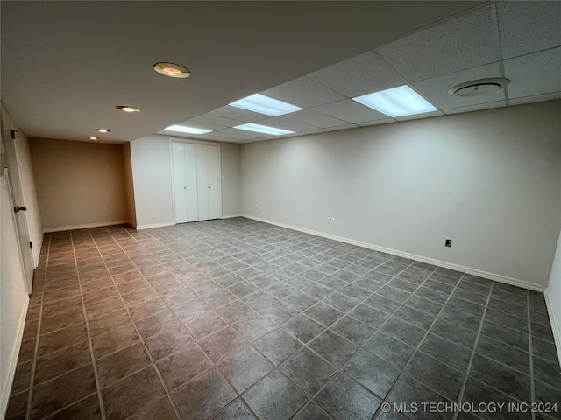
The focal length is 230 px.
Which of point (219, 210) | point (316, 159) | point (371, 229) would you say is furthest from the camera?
point (219, 210)

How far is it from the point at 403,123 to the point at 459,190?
1356 millimetres

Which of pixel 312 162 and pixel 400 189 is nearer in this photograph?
pixel 400 189

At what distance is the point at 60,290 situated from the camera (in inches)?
109

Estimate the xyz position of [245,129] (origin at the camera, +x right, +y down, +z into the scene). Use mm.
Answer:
(-701, -1641, 4594)

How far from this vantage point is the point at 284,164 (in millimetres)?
5898

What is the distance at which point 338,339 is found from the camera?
2016mm

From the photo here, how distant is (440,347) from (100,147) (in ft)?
24.5

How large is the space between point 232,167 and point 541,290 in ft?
22.4

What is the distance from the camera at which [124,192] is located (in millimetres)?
6184

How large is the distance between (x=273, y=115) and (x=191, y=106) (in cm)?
150

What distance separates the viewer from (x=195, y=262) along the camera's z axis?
12.0 ft

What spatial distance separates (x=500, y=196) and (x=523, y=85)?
1.44 metres

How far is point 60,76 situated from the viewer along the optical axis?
1560 millimetres

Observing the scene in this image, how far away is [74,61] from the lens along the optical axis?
1.34 m

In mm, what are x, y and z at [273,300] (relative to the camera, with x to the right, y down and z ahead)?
(-85, 1035, 2590)

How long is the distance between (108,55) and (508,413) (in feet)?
10.5

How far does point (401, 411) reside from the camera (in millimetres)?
1411

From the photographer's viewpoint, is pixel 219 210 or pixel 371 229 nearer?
pixel 371 229

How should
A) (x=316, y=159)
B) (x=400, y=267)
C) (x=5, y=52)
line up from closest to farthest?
(x=5, y=52) < (x=400, y=267) < (x=316, y=159)

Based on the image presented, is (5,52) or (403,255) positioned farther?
(403,255)

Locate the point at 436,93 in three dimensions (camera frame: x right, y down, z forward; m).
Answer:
(1.66, -1.24, 2.41)

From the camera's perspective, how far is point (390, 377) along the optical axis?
5.39 feet
